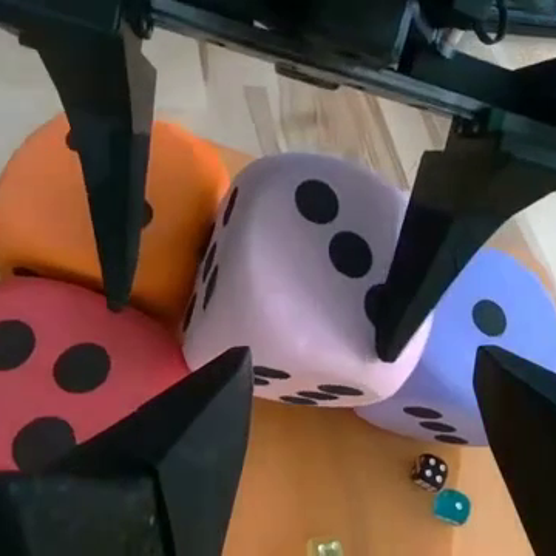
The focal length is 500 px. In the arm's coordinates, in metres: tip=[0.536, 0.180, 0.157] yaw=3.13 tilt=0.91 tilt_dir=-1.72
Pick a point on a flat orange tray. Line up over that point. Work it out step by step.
Flat orange tray: pixel (288, 465)
Spot straight below the gripper: (289, 474)
Error right in the image ≈ -0.001 m
Error up in the image ≈ 0.004 m
Image right, in the arm's axes = (cos(yaw), sin(yaw)) = (cos(3.13), sin(3.13)) = (-1.000, 0.012)
Image up, in the arm's axes = (-sin(yaw), cos(yaw)) = (-0.012, -1.000)
Move = error right · image right + error up · image up = -0.001 · (-1.000, 0.012) + 0.004 · (-0.012, -1.000) = (0.001, -0.004) m
New position = tip + move = (0.536, 0.180) + (0.001, -0.004) = (0.537, 0.176) m
Length of the move = √(0.001² + (-0.004)²) = 0.004 m
Already lined up (within 0.02 m)? 0.004 < 0.02, so yes
